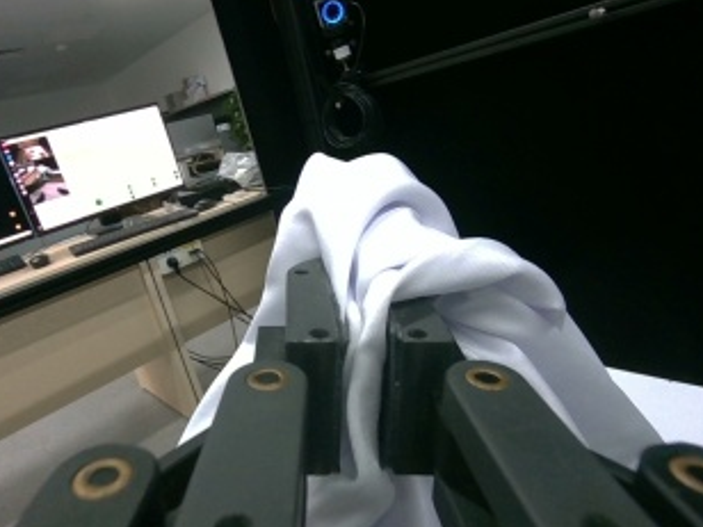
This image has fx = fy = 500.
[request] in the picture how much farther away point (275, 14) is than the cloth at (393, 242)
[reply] Looks like 1.22 meters.
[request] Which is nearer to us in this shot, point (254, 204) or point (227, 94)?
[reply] I'd say point (254, 204).
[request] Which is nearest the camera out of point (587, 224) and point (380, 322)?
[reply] Point (380, 322).
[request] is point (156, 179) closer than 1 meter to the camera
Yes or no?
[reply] no
